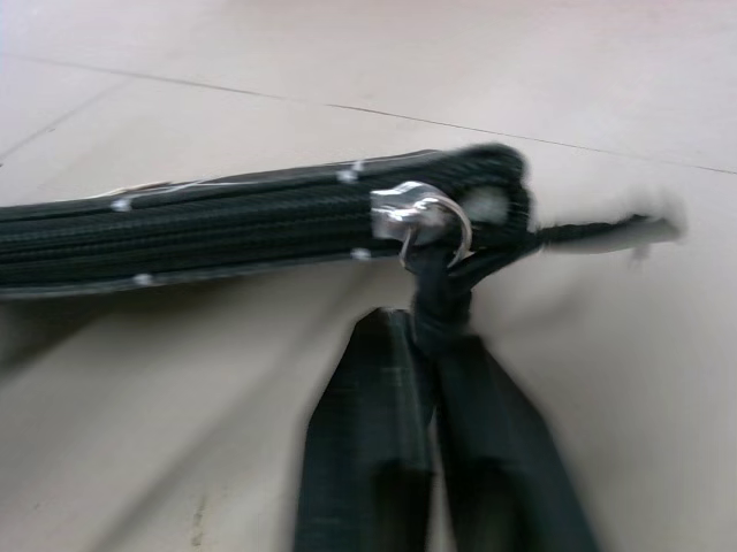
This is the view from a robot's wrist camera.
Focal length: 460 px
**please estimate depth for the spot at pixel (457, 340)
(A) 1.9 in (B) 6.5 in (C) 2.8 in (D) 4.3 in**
(C) 2.8 in

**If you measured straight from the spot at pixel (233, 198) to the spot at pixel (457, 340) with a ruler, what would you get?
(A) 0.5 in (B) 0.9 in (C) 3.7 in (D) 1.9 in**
(D) 1.9 in

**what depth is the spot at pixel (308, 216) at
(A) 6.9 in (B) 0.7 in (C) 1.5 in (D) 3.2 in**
(D) 3.2 in

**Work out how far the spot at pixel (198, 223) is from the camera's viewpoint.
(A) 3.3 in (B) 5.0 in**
(A) 3.3 in

